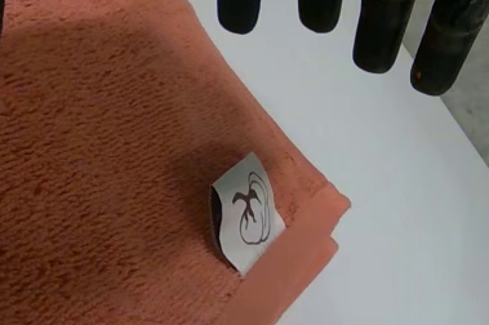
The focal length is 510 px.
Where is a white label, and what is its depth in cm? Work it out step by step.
Location: (244, 214)
Edge pixels: (229, 169), (259, 258)
Size in the image = √((259 − 229)² + (258 − 169)²) = 94 px
Physical size ≈ 3.4 cm
Distance = focal length × physical size / size in the image = 510 × 3.4 / 94 = 18.4 cm
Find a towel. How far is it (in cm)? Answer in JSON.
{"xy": [45, 292], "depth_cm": 11.8}
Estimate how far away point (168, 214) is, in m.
0.160
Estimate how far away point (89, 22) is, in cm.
17.8
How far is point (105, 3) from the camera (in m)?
0.189
